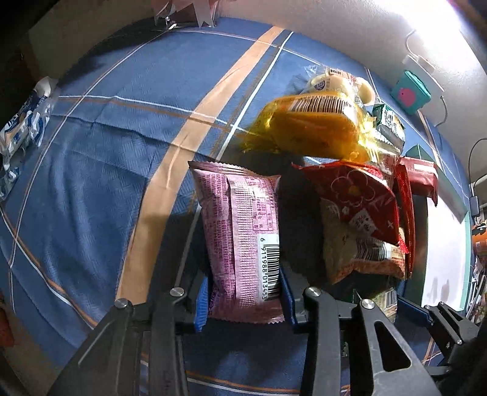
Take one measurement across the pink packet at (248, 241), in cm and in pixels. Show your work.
Physical size ≈ 3.9 cm
Endpoints: (205, 243), (279, 241)
Size in the image = √((279 - 205)² + (243 - 241)²) = 74 px
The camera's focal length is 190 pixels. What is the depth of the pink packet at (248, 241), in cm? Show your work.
Depth = focal length × physical size / size in the image = 190 × 3.9 / 74 = 10.0 cm
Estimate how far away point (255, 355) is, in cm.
11.1
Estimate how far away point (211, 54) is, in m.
0.198
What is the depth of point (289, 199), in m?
0.149
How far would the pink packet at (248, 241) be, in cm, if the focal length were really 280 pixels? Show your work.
Depth = focal length × physical size / size in the image = 280 × 3.9 / 74 = 14.8 cm
